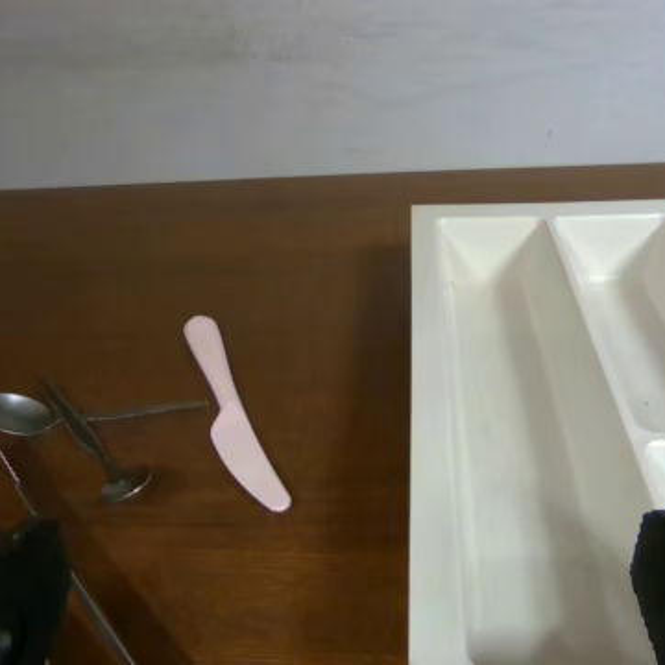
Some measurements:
<question>Scanning the photo from top to bottom, do you reach the pale plastic knife @ x=231, y=433 before the handle @ x=202, y=333?</question>
<answer>No.</answer>
<question>If this photo were flipped top-to-bottom, would the pale plastic knife @ x=231, y=433 be to the right or left of the utensil @ x=124, y=486?</question>
<answer>Right.</answer>
<question>If the utensil @ x=124, y=486 were reflected across the gripper in the camera view, which side of the gripper would it end up on, right or left?</question>
<answer>Right.</answer>
<question>Suppose you stand behind the camera facing the same way. Which shoulder, right or left, is the handle @ x=202, y=333 farther from?</question>
<answer>Right.</answer>
<question>In a coordinate system for this image where y increases upward, would the handle @ x=202, y=333 get a lower y value than the utensil @ x=124, y=486?</question>
<answer>No.</answer>
<question>After the wrist spins the camera 360 degrees about its viewing axis, where does the pale plastic knife @ x=231, y=433 appear, right or left?</question>
<answer>Left.</answer>
